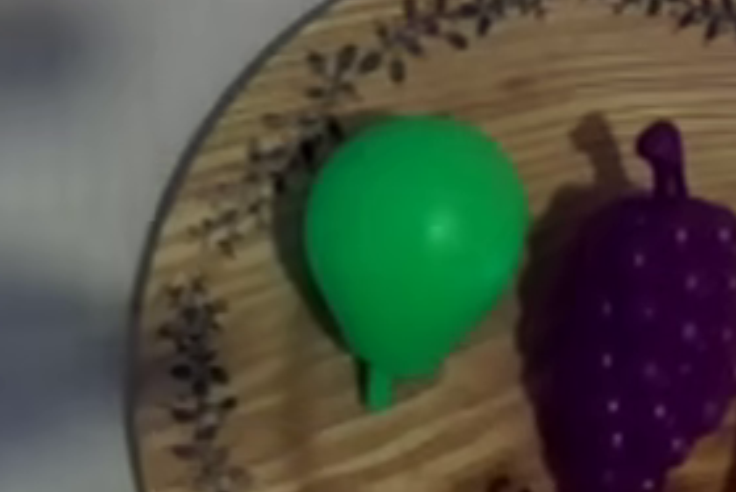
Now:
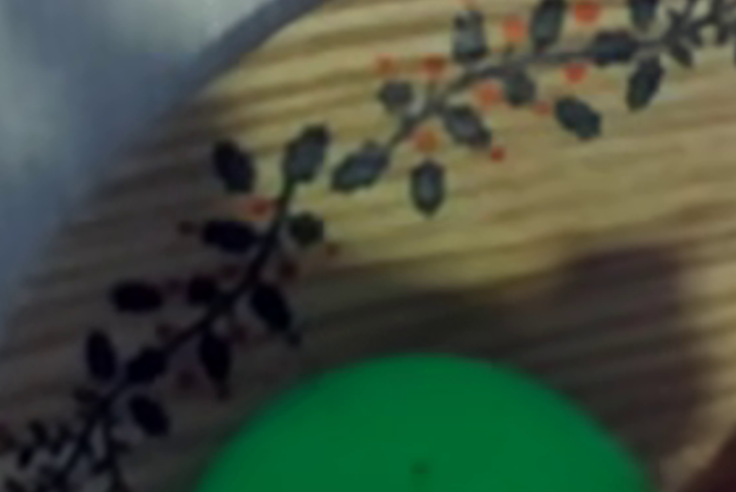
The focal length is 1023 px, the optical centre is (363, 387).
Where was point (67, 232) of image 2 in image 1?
[241, 91]
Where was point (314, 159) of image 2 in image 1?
[350, 58]
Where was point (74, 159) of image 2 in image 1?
[233, 72]
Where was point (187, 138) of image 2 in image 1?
[296, 48]
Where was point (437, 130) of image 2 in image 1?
[400, 46]
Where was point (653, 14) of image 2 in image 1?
out of view
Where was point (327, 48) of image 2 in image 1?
[352, 13]
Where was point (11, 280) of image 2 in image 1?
[200, 130]
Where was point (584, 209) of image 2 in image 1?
[465, 81]
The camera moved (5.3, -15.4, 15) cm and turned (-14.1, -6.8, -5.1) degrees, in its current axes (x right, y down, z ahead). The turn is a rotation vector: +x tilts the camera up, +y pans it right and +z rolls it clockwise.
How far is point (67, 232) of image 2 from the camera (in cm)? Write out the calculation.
Same point in image 1: (241, 91)
Lens distortion: too large to triangulate
Depth by eye ≈ 14.7 cm
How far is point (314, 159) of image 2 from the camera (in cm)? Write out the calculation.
Same point in image 1: (350, 58)
Lens distortion: too large to triangulate
Depth by eye ≈ 14.5 cm
